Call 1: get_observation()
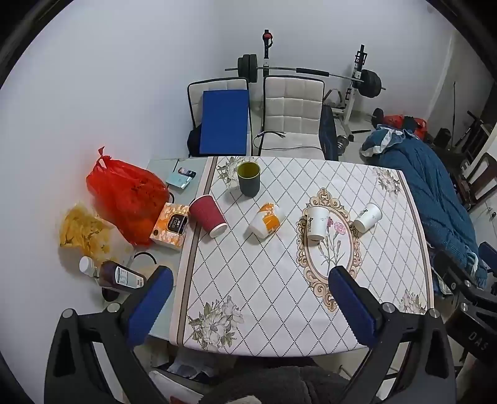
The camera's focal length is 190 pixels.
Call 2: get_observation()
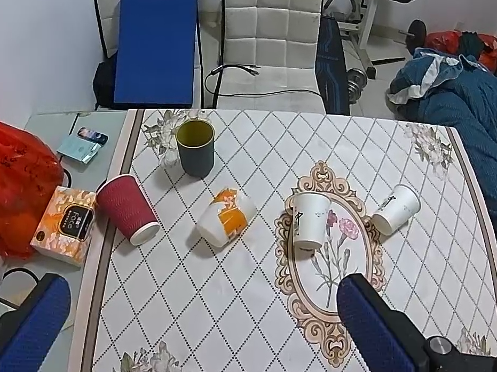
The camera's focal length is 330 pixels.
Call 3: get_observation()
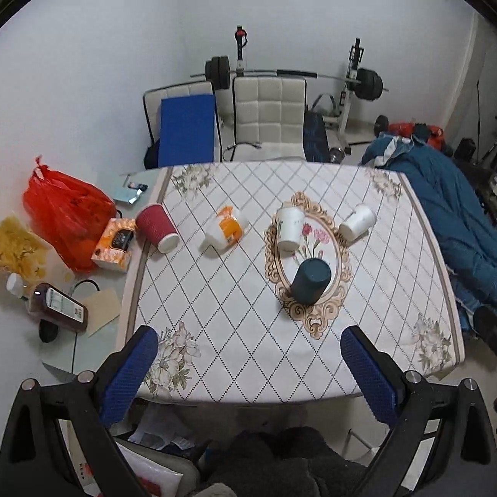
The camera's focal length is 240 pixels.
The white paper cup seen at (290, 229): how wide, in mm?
59
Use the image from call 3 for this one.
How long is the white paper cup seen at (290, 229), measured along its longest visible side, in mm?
111
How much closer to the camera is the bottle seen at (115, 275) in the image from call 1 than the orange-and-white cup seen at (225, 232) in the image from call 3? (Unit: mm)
159
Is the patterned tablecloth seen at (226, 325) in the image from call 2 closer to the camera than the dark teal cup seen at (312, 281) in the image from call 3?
no
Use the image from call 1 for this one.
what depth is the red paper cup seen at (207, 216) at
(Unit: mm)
534
